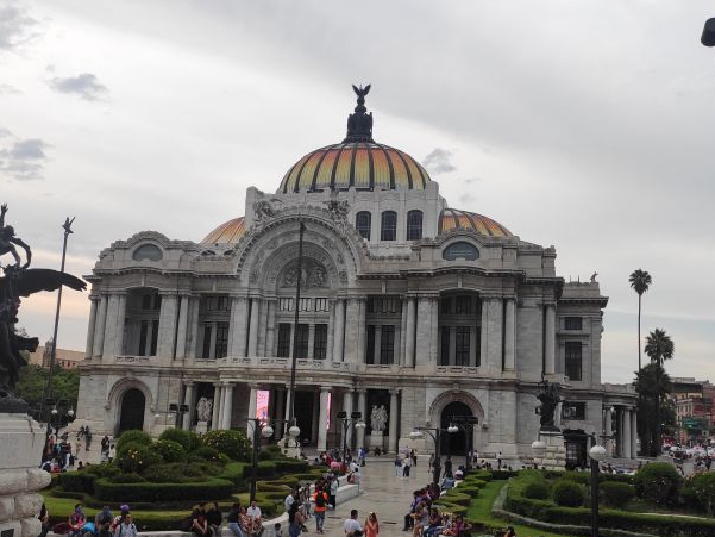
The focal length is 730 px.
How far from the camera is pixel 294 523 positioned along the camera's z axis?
19.0m

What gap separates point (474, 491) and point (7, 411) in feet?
79.4

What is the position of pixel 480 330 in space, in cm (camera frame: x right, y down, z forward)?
(1066, 541, 6368)

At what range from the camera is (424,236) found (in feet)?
239

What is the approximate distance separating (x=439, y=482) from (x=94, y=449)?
32309 mm

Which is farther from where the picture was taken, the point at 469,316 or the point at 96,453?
the point at 469,316

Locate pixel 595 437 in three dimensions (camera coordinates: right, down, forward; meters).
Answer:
(20.04, 14.26, 61.59)

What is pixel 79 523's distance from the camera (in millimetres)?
19064

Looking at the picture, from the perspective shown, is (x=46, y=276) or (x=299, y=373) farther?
(x=299, y=373)

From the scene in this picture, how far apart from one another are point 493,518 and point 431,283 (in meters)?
36.7

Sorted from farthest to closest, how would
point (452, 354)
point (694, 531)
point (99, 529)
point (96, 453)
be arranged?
point (452, 354)
point (96, 453)
point (694, 531)
point (99, 529)

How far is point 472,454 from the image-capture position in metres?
52.8

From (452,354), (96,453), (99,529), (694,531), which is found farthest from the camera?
(452,354)

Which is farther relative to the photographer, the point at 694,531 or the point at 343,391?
the point at 343,391

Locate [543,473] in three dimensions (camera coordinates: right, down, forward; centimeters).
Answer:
(967, 1067, 3798)

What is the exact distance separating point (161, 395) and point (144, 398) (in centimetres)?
254

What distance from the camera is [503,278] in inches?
2416

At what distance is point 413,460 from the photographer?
4662 centimetres

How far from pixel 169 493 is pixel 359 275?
41.3m

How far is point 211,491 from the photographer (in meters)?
25.4

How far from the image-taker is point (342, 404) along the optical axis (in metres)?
61.7

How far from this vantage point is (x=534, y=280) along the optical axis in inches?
2504

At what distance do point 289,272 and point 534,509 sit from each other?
44453 millimetres
